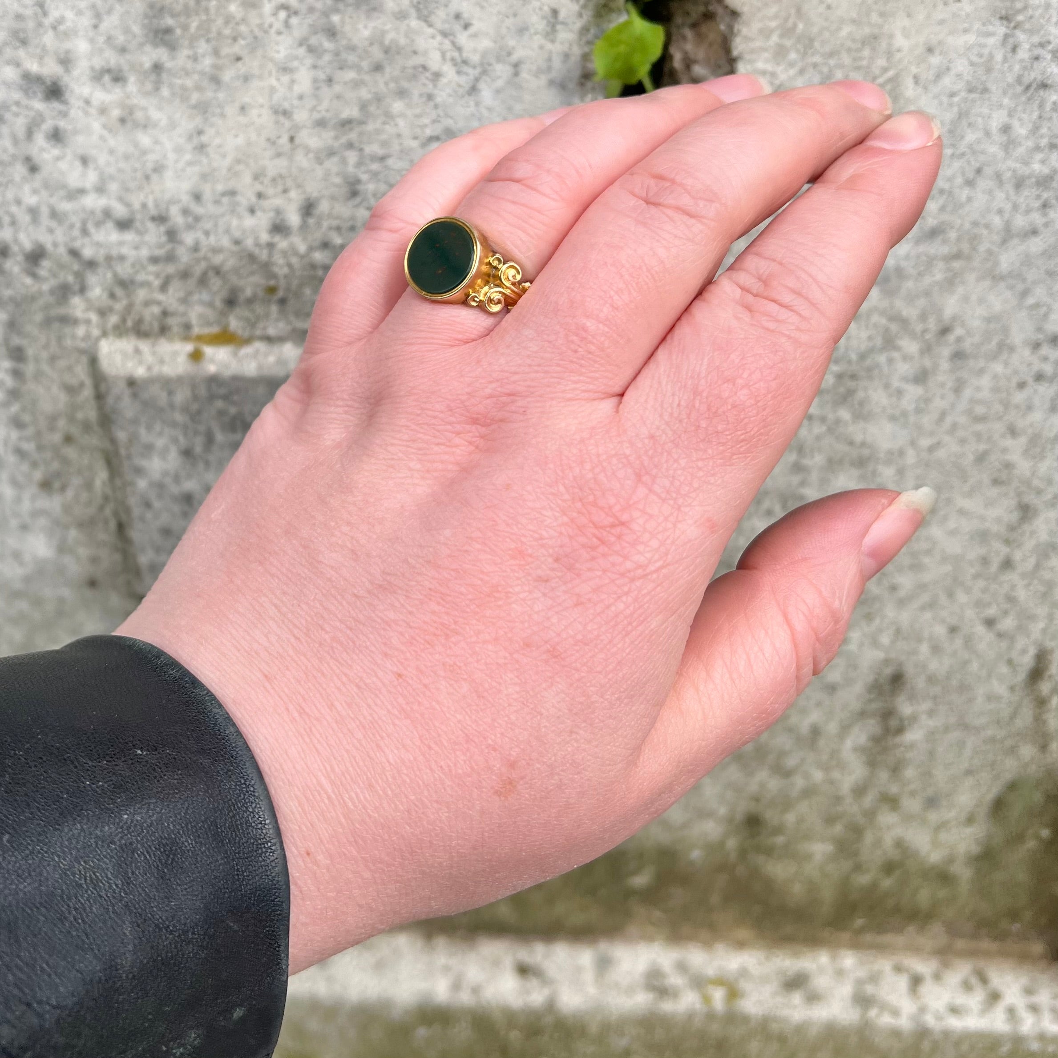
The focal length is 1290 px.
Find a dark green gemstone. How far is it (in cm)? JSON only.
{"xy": [441, 257], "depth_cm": 20.9}
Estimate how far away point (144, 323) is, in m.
0.272
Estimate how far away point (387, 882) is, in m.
0.202
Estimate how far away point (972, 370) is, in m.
0.266
